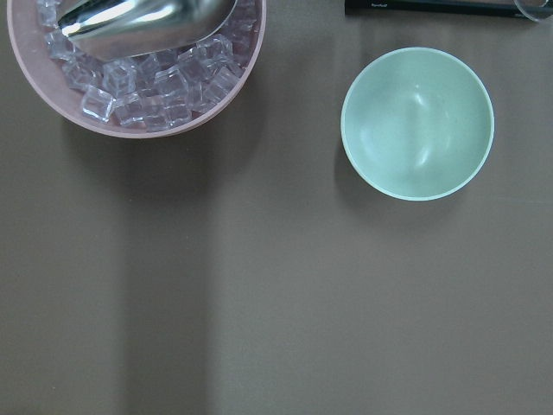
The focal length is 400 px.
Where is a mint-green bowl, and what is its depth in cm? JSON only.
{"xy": [417, 111], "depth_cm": 40.3}
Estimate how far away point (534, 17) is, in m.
0.396
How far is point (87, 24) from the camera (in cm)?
30.8
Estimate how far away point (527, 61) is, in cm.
41.2
